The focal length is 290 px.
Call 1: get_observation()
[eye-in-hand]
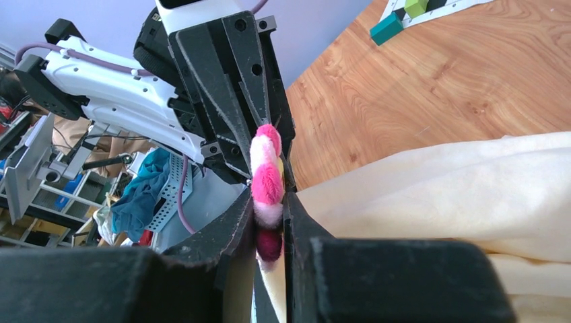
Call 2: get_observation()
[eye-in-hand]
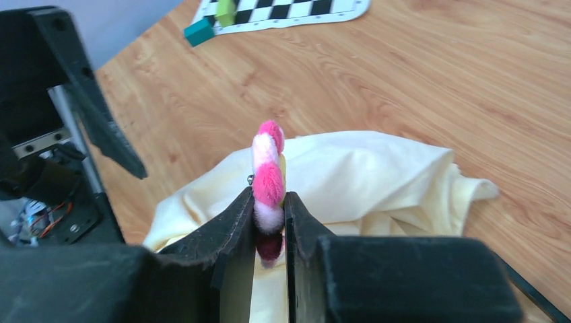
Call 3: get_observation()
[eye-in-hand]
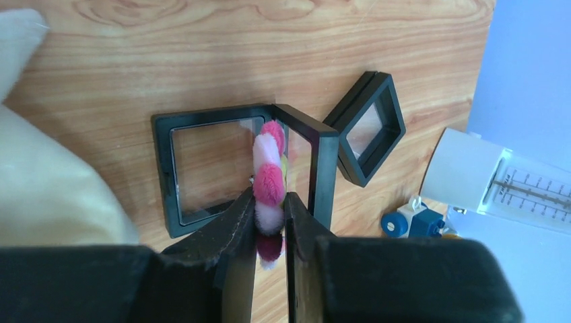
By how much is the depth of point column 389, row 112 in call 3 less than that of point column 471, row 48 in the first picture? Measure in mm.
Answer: 128 mm
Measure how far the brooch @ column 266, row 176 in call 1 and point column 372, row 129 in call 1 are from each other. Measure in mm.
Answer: Roughly 357 mm
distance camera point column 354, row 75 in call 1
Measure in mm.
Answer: Roughly 540 mm
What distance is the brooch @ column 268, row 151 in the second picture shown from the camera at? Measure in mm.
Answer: Roughly 120 mm
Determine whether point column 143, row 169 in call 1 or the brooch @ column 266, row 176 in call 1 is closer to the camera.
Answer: The brooch @ column 266, row 176 in call 1
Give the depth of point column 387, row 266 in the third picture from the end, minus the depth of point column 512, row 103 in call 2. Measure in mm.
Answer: -283 mm
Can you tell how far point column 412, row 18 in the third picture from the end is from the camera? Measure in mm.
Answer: Roughly 489 mm
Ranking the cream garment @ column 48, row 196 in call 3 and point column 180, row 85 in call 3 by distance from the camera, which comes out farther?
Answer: Point column 180, row 85 in call 3
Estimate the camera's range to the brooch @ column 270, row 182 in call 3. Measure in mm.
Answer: Roughly 112 mm
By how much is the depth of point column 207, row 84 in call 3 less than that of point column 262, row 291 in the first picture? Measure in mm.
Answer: 277 mm
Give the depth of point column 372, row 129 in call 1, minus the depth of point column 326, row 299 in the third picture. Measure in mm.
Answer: 409 mm
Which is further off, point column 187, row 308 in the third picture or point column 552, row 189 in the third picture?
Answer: Point column 552, row 189 in the third picture
